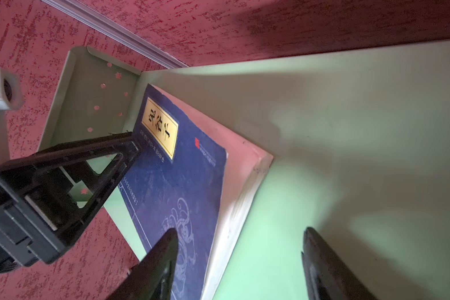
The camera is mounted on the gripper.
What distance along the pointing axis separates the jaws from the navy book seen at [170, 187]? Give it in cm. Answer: 6.0 cm
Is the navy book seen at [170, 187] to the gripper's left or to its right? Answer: left
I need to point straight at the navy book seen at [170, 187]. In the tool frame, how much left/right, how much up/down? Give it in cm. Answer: 5.2 cm to the left / 2.2 cm down
